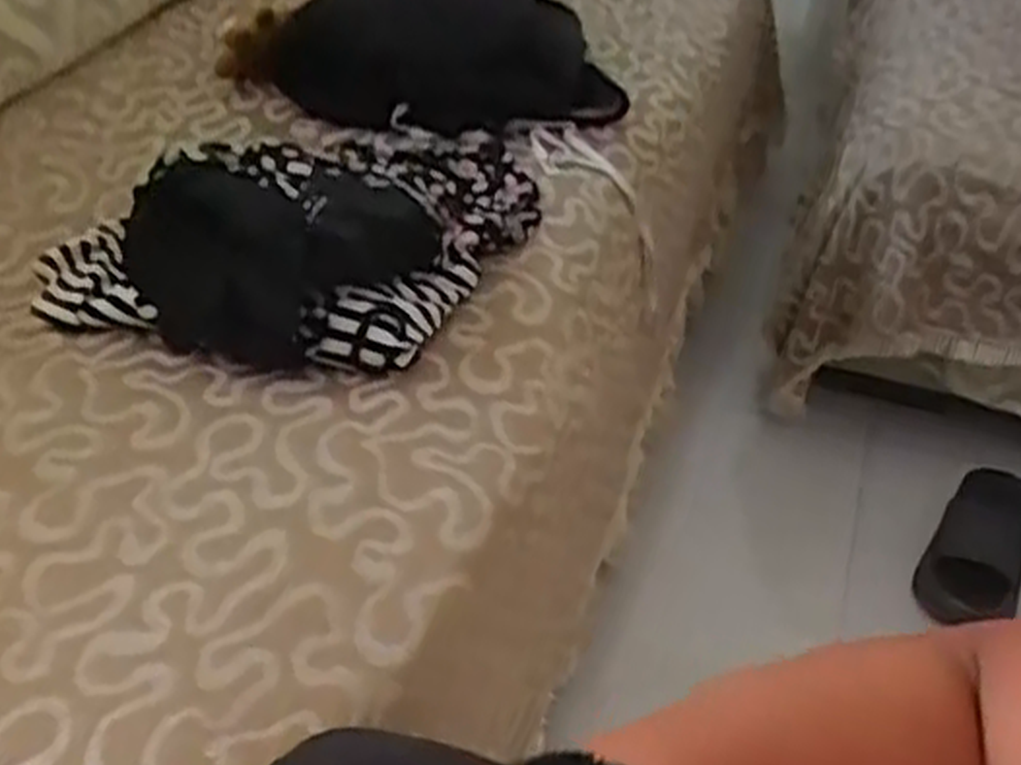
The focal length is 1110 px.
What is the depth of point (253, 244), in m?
0.78
